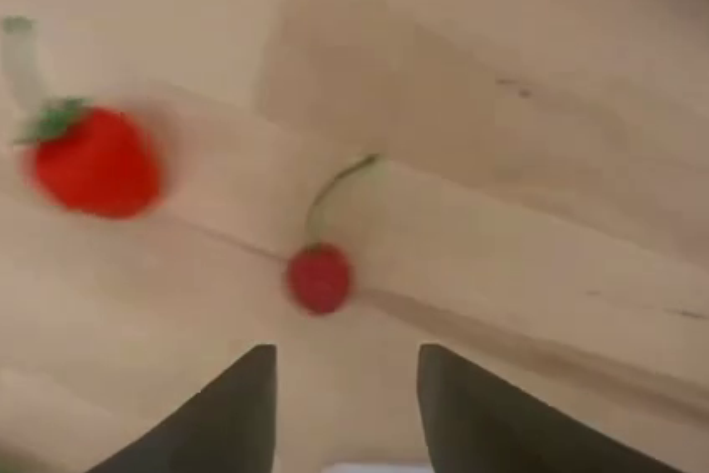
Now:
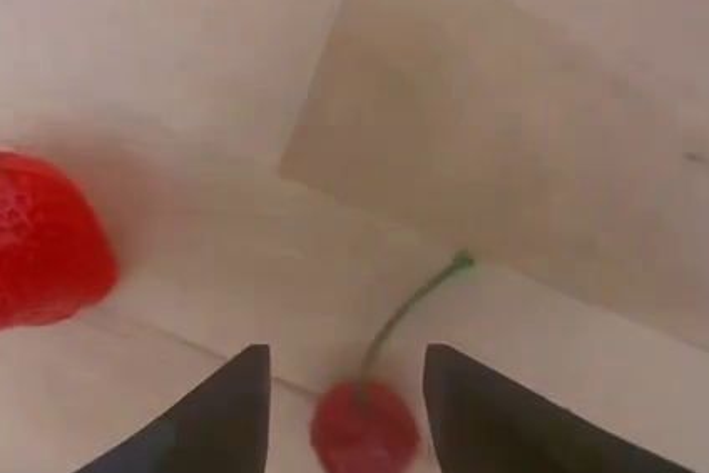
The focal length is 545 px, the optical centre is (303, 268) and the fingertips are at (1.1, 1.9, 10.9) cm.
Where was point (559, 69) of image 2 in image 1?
[413, 36]
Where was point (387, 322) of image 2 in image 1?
[320, 193]
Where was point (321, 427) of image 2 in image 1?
[289, 274]
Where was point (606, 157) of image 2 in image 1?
[449, 87]
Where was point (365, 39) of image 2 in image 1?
[298, 27]
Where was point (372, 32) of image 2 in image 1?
[301, 23]
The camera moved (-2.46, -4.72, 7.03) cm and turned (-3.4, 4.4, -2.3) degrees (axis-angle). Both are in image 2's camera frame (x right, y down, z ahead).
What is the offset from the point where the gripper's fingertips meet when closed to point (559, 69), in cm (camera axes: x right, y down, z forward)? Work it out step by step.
Same point in image 1: (413, 36)
Lens distortion: small
Corrected for the turn = (413, 36) rotated by (3.4, -4.4, 2.3) degrees = (382, 4)
Parallax in x = 382 - 559 = -177 px
Pixels from centre = 382 - 303 = 79 px
Depth = (focal length · move right - pixels from centre · move ahead) / parallax = (545 · (-2.46) - 79 · 7.03) / (-177) = (-1340.7 - 555.37) / (-177) = -1896.07 / (-177) = 10.7 cm
Right of the camera = (x - centre x) · depth / focal length = (559 - 303) · 10.7 / 545 = 5.0 cm
Down from the camera = (y - centre y) · depth / focal length = (69 - 268) · 10.7 / 545 = -3.9 cm
Offset = (right, down, depth) - fingertips = (5.0, -3.9, 10.7) - (1.1, 1.9, 10.9) = (3.9, -5.8, -0.2) cm
Between the fingers? no
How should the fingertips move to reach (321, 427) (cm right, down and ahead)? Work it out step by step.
Same point in image 1: (289, 274)
Lens distortion: small
Corrected for the turn = (289, 274) rotated by (3.4, -4.4, 2.3) degrees = (247, 240)
Parallax in y = 240 - 427 = -187 px
Pixels from centre = 240 - 268 = -28 px
Depth = (focal length · move down - pixels from centre · move ahead) / parallax = (545 · (-4.72) - (-28) · 7.03) / (-187) = (-2572.4 - (-196.84)) / (-187) = -2375.56 / (-187) = 12.7 cm
Right of the camera = (x - centre x) · depth / focal length = (321 - 303) · 12.7 / 545 = 0.4 cm
Down from the camera = (y - centre y) · depth / focal length = (427 - 268) · 12.7 / 545 = 3.7 cm
Offset = (right, down, depth) - fingertips = (0.4, 3.7, 12.7) - (1.1, 1.9, 10.9) = (-0.7, 1.8, 1.8) cm
Between the fingers? no
